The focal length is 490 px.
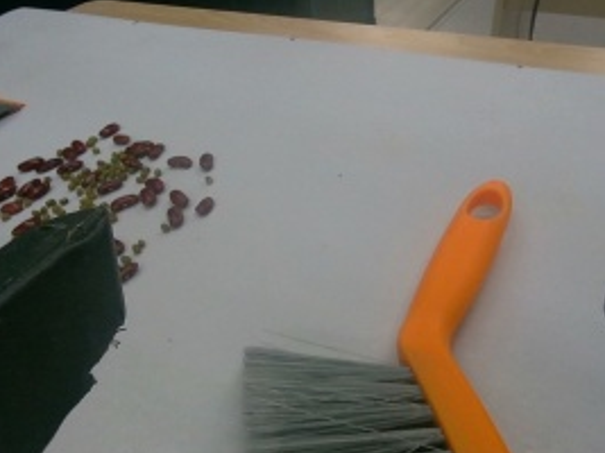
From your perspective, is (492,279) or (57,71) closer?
(492,279)

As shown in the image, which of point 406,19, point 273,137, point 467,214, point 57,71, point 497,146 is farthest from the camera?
point 406,19

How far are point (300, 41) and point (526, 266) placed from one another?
316mm

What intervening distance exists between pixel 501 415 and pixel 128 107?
0.338 m

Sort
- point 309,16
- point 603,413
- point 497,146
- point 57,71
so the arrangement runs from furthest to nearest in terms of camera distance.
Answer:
point 309,16 → point 57,71 → point 497,146 → point 603,413

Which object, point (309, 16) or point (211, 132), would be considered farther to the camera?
point (309, 16)

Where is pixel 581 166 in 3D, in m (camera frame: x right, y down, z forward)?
(0.156, -0.034, 0.267)

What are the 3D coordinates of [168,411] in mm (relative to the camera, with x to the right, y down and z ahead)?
(-50, 69, 186)

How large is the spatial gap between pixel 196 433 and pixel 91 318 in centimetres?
11.6

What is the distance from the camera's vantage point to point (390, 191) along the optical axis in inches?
10.64

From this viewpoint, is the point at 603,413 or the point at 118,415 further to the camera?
the point at 118,415

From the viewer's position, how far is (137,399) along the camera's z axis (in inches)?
7.53

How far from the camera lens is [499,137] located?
0.298 metres

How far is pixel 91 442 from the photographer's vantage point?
0.592ft

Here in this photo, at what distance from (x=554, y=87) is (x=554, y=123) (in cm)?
5.3

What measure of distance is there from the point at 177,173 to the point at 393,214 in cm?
13.6

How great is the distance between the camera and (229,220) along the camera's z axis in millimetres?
267

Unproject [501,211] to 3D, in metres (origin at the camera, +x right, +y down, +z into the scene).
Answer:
(0.095, -0.007, 0.228)

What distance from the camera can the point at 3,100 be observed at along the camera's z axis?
15.66 inches

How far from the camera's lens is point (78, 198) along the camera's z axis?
30.0cm

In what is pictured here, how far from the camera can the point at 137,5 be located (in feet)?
2.133

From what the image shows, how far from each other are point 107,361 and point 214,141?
0.558 ft

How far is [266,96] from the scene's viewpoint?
374mm
